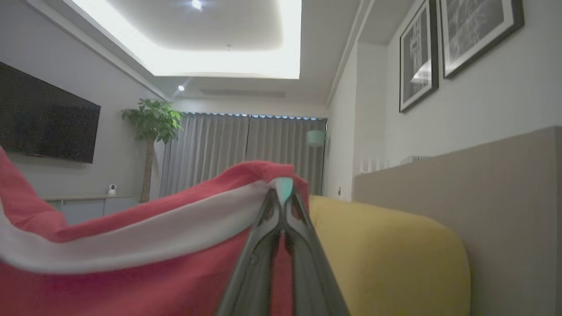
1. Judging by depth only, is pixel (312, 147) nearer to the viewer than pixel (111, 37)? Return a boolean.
False
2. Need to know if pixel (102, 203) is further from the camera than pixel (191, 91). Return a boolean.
False
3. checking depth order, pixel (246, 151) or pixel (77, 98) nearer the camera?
Pixel (77, 98).
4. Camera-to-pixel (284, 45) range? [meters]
2.61 metres.
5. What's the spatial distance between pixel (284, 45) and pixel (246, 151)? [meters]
1.93 metres.
